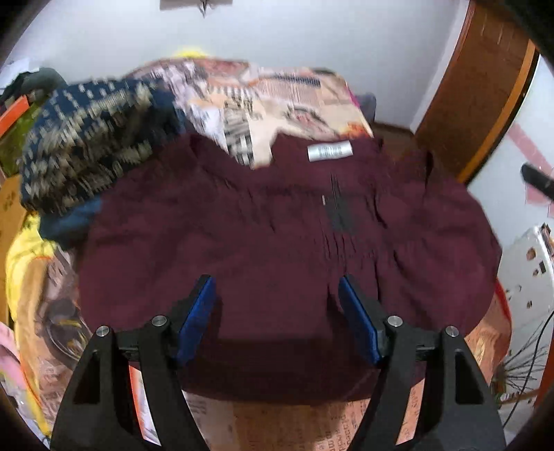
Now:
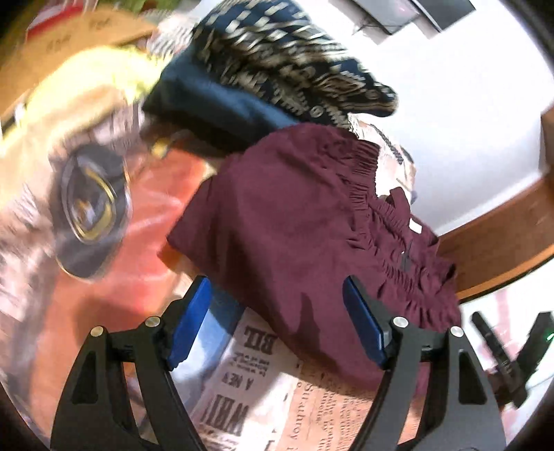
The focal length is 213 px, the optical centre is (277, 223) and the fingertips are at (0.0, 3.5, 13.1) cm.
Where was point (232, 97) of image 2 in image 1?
[72, 217]
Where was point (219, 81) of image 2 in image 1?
[60, 216]
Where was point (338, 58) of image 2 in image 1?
[75, 134]
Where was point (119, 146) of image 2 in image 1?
[65, 290]
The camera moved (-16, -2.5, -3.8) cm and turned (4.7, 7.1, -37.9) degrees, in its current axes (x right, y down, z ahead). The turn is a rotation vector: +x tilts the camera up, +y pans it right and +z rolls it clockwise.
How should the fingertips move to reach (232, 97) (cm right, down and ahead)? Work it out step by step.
In image 1: (72, 217)
Lens distortion: too large to triangulate
Depth ≈ 17.5 cm
Right of the camera ≈ -4.4 cm
Down from the camera ≈ -12.1 cm
Offset = (right, down, depth) - fingertips = (-4.4, -12.1, 17.5) - (0.0, 3.5, 13.1) = (-4.4, -15.6, 4.4) cm
If I closed now, would that point be between the fingertips? no
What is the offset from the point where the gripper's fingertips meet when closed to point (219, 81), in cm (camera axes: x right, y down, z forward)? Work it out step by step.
In image 1: (60, 216)
Lens distortion: too large to triangulate
Depth ≈ 16.5 cm
Right of the camera ≈ -5.6 cm
Down from the camera ≈ -13.6 cm
Offset = (right, down, depth) - fingertips = (-5.6, -13.6, 16.5) - (0.0, 3.5, 13.1) = (-5.6, -17.1, 3.4) cm
If I closed now, would that point be between the fingertips? no
